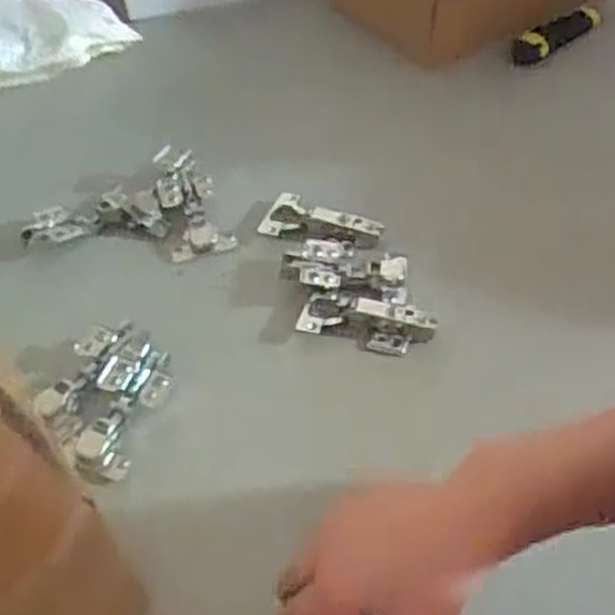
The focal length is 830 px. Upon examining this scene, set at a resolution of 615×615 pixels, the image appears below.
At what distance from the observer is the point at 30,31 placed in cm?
99.2

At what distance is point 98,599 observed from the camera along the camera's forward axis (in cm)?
48.4

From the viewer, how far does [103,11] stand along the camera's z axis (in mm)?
1036

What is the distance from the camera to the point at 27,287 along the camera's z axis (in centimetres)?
73.0

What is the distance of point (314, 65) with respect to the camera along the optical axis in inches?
40.17

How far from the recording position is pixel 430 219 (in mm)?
1277

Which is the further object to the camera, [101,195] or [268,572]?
[101,195]

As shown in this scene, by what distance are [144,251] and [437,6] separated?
502mm

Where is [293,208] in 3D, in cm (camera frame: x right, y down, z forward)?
(-1.3, -9.2, 78.2)

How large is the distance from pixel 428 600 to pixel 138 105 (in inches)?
27.06

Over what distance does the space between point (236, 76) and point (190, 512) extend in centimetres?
54.6

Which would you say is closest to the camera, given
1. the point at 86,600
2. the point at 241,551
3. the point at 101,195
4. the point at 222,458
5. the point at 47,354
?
the point at 86,600

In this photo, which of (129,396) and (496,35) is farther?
(496,35)

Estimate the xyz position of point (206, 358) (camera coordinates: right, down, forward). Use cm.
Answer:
(-8.0, 4.1, 66.7)

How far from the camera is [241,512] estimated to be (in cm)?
57.5

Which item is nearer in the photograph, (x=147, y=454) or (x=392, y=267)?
(x=147, y=454)

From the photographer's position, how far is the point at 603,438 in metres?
0.420

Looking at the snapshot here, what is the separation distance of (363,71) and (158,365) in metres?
0.589

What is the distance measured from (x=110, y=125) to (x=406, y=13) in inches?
19.02

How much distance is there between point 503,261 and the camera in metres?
1.388

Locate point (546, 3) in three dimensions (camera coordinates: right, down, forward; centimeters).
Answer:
(31.3, -39.6, 108.6)

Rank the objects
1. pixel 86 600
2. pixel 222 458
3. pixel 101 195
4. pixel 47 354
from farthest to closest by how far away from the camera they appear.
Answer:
1. pixel 101 195
2. pixel 47 354
3. pixel 222 458
4. pixel 86 600

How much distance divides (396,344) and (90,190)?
0.341 m
